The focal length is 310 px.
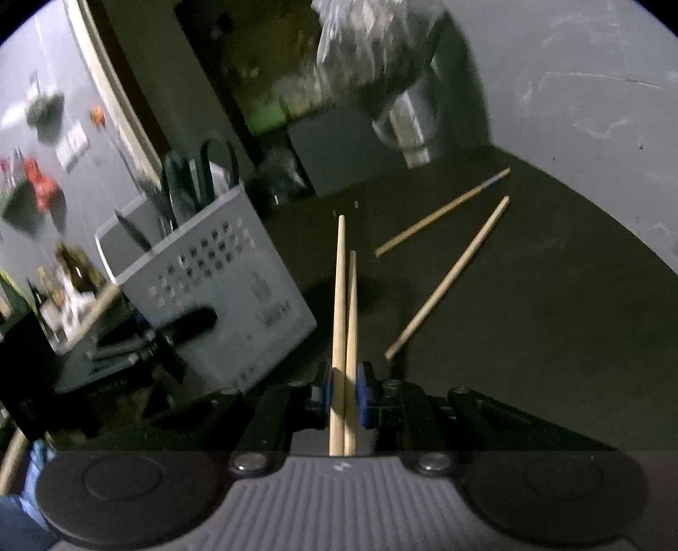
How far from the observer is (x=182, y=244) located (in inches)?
7.45

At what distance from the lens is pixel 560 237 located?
23.8 centimetres

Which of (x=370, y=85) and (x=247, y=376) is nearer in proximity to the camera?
(x=247, y=376)

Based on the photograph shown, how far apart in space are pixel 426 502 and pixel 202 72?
90.07 inches

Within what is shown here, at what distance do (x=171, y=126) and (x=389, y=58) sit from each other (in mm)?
1952

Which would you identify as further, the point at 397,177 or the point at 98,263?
the point at 98,263

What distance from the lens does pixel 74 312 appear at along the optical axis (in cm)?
77.0

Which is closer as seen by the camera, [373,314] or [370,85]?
[373,314]

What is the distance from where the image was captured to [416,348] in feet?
0.719

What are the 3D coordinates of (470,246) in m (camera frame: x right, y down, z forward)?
(0.118, -0.044, 0.275)

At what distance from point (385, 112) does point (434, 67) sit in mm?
238

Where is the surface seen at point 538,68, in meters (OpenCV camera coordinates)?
(0.223, -0.258, 0.238)

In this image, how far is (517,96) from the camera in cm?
32.2

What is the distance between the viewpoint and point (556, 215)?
0.264 metres

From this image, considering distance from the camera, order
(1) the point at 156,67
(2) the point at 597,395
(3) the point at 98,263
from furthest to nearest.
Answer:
(1) the point at 156,67, (3) the point at 98,263, (2) the point at 597,395

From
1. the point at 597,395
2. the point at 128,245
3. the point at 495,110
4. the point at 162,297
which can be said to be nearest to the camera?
the point at 597,395

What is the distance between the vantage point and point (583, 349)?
0.505ft

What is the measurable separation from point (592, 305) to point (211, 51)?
231.3 centimetres

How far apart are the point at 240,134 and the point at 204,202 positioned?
1.956 meters

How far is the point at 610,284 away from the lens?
0.175 meters

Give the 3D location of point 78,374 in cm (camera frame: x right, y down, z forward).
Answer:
(-18.0, 5.4, 15.1)

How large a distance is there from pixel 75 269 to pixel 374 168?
122.8cm

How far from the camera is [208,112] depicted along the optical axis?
66.15 inches
